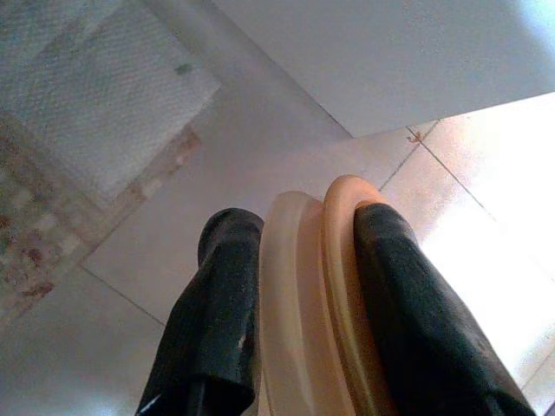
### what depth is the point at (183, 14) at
57.8 cm

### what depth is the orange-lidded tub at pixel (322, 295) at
6.8 cm

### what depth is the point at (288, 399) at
5.8 cm

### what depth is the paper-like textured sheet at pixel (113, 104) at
57.5 cm

